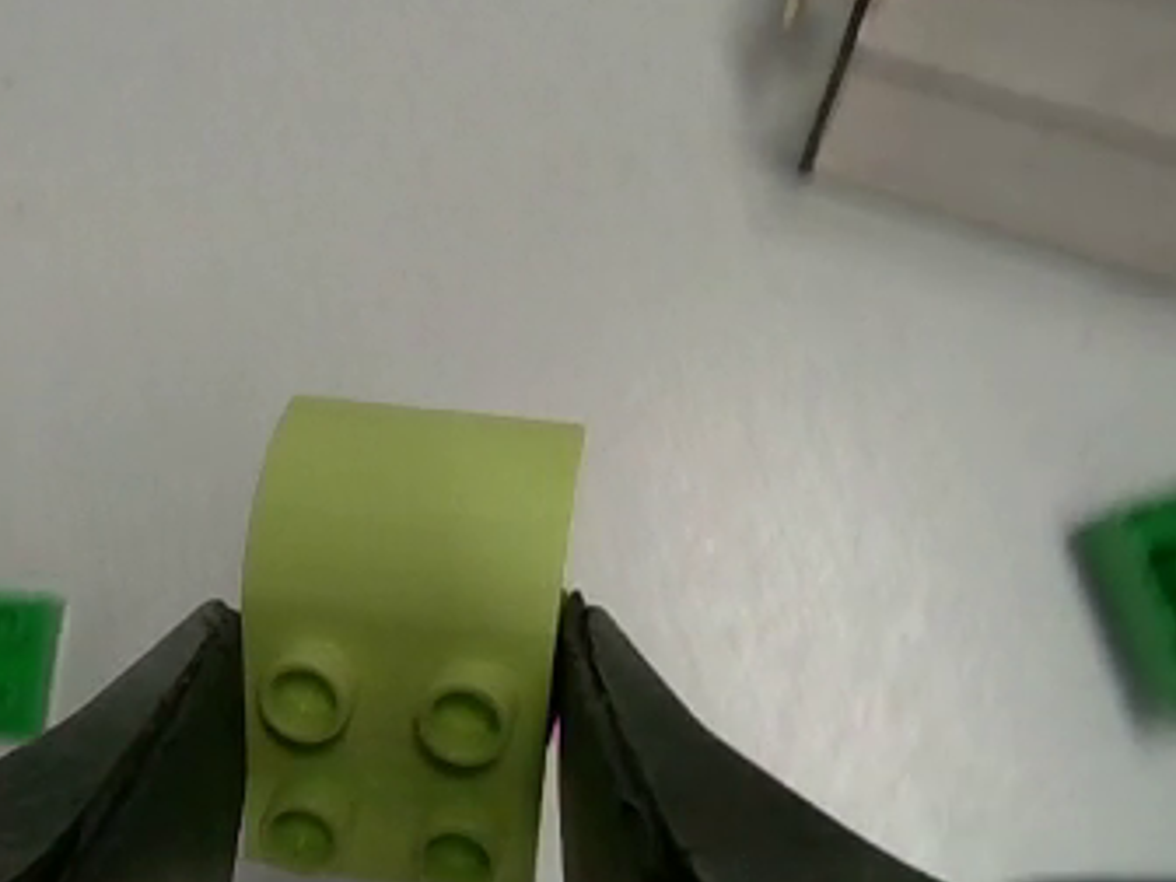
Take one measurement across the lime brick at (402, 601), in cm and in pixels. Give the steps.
Real span ≈ 5.0 cm
Opposite edges: (371, 879), (424, 409)
Apparent span = sqrt((424 - 371)^2 + (879 - 409)^2) = 473 px
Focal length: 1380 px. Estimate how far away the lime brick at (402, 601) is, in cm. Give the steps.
Distance = focal length * real span / apparent span = 1380 * 5.0 / 473 = 14.6 cm
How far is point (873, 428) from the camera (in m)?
0.30
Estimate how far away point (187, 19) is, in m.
0.34
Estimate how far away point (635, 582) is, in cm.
30.0
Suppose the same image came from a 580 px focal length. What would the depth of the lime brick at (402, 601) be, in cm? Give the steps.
Distance = focal length * real span / apparent span = 580 * 5.0 / 473 = 6.1 cm
